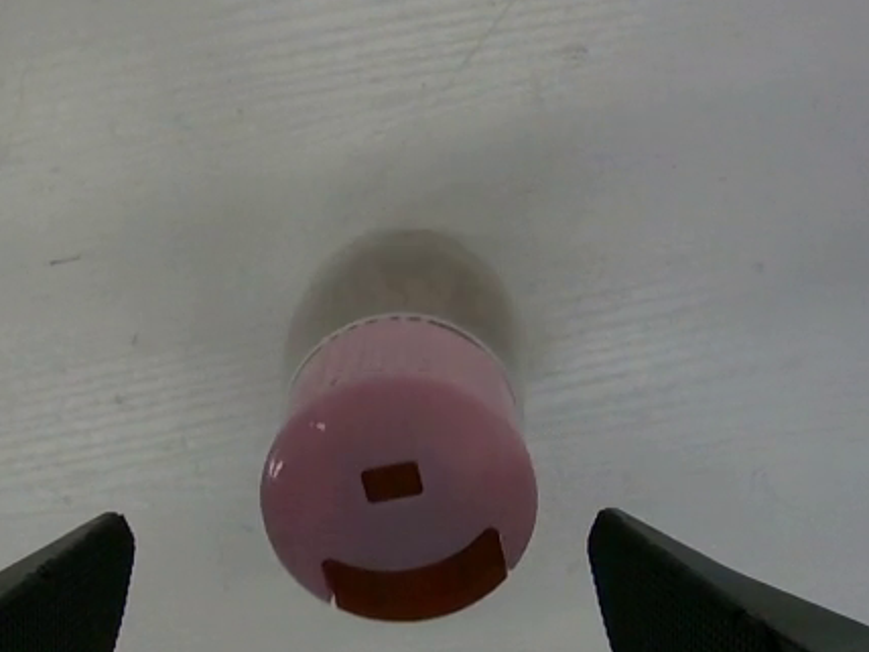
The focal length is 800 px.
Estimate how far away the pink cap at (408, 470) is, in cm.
13.8
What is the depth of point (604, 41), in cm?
20.3
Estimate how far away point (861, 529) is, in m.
0.24
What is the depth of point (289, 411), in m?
0.14
